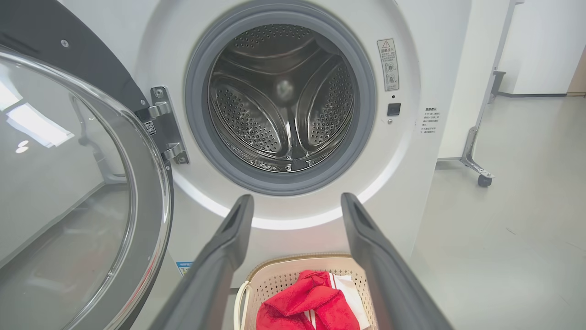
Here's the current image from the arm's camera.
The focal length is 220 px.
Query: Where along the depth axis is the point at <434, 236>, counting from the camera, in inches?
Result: ~35.5 in
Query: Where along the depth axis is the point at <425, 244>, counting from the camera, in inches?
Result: ~33.4 in
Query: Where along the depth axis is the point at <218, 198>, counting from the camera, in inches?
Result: ~19.4 in
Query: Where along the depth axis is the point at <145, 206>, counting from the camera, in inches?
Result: ~11.9 in
